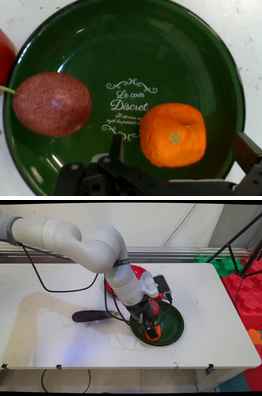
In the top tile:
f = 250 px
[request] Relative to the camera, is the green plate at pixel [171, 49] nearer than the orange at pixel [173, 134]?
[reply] no
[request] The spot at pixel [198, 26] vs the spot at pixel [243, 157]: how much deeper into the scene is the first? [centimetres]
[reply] ~8.9 cm
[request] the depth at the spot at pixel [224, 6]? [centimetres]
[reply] ~27.8 cm
